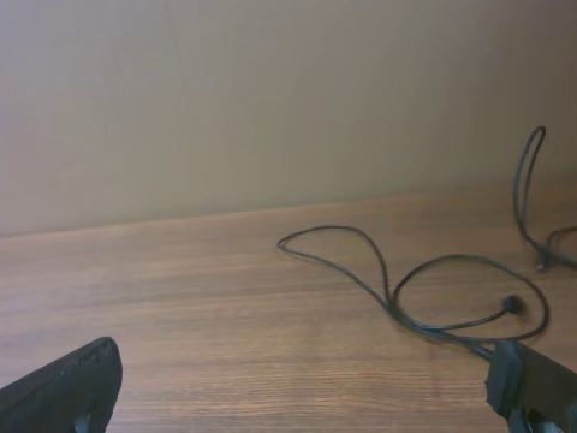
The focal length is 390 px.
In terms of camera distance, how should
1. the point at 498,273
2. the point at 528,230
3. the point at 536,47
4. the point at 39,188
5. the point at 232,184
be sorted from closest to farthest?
the point at 498,273 → the point at 528,230 → the point at 536,47 → the point at 232,184 → the point at 39,188

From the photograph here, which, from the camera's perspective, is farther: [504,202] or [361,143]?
[361,143]

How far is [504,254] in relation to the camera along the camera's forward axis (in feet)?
1.380

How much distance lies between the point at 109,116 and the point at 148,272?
0.266 meters

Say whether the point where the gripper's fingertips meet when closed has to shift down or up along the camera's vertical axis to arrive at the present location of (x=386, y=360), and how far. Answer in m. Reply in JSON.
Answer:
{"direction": "down", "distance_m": 0.086}

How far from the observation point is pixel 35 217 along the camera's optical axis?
28.37 inches

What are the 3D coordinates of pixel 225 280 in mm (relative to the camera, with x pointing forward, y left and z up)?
(476, 75, -77)

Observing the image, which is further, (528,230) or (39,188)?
(39,188)

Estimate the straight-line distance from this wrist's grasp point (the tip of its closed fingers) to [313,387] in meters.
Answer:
0.241

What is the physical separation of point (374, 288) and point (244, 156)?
0.319 meters

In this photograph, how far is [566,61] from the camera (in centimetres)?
51.2

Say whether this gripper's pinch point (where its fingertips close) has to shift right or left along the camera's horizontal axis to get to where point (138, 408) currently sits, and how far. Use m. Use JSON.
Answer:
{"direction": "left", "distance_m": 0.128}

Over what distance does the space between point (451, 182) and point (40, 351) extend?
1.914ft

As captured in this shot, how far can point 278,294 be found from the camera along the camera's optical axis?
1.416 ft

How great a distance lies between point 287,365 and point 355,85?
0.400m

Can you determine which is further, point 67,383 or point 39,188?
point 39,188

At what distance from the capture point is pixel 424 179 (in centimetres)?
60.9

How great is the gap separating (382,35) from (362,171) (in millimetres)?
199

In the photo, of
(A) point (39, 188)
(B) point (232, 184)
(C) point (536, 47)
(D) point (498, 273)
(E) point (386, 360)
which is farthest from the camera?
(A) point (39, 188)

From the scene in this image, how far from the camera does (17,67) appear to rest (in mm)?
601

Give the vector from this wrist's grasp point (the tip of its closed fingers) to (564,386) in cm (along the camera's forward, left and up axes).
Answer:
(-2.6, -4.5, 0.3)

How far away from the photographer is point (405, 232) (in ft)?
1.646

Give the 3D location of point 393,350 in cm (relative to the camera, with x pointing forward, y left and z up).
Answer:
(32.9, -9.0, -11.5)

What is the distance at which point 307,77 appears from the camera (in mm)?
562

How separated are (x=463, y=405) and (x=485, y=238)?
0.243 metres

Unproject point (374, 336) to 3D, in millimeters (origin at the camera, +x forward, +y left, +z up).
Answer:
(349, -78, -108)

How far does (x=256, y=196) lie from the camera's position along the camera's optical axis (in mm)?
656
